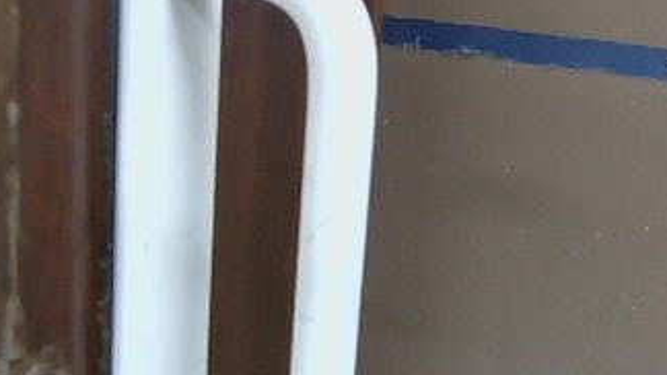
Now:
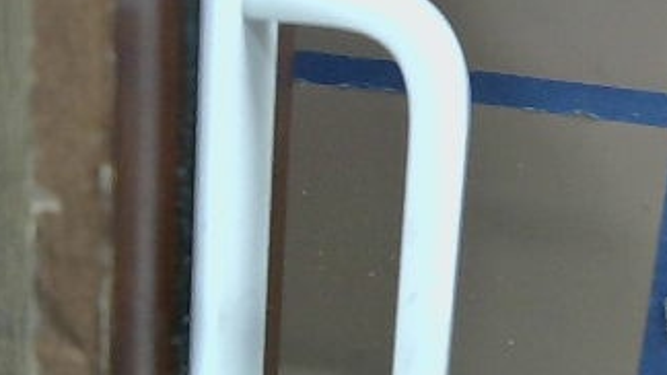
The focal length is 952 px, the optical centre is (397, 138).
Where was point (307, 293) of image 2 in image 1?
[508, 273]
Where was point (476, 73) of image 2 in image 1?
out of view
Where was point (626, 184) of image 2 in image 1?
out of view
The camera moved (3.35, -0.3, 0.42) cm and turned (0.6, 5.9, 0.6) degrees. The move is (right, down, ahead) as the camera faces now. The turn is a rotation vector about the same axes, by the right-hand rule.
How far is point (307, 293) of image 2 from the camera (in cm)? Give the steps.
In image 1: (508, 273)
Lens distortion: small
Without the rotation = (508, 273) rotated by (-0.6, -5.9, -0.6) degrees = (411, 282)
Parallax in x = 411 - 307 = 104 px
Pixels from centre = 411 - 397 = 14 px
Depth = (focal length * move right - pixels from centre * move ahead) / parallax = (952 * 3.35 - 14 * 0.42) / 104 = (3189.2 - 5.88) / 104 = 3183.32 / 104 = 30.6 cm
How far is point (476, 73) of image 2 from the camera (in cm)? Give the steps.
In image 1: out of view, so can't triangulate
Depth by eye ≈ 28.4 cm
